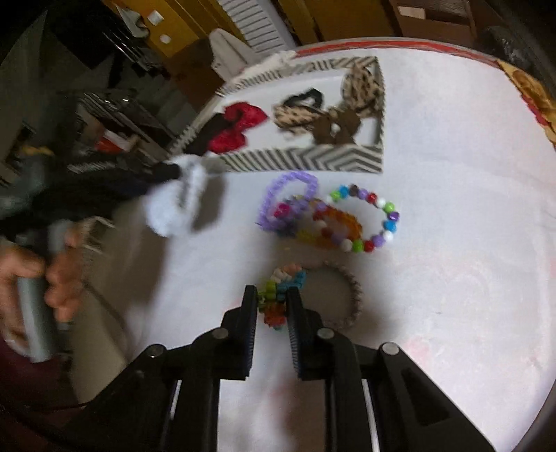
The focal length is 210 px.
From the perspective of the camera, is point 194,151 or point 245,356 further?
point 194,151

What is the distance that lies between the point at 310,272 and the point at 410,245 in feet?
0.285

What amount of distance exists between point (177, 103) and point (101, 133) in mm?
1114

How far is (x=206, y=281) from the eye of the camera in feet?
0.723

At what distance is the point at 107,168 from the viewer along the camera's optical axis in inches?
4.24

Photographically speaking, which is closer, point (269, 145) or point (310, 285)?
point (310, 285)

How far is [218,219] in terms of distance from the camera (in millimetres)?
250

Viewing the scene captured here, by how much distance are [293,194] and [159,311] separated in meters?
0.219

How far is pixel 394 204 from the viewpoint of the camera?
0.524 feet

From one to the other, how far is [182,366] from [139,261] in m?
0.307

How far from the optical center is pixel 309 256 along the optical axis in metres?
0.179

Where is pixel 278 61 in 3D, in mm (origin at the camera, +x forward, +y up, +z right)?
(400, 444, 25)

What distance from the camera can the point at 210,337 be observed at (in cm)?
7.2

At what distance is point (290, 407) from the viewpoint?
5.16 inches

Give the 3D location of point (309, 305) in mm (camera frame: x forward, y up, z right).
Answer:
(163, -54, 32)

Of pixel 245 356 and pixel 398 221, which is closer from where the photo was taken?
pixel 245 356

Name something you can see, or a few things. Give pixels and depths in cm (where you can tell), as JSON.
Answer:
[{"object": "multicoloured bead ring", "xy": [368, 219]}, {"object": "blue scrunchie", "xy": [174, 205], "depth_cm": 16.6}, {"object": "tray", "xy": [306, 160], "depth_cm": 19.9}, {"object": "purple bracelet", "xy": [288, 198]}, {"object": "multicoloured bead bracelet", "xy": [281, 292]}]

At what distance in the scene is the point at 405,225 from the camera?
0.149 metres
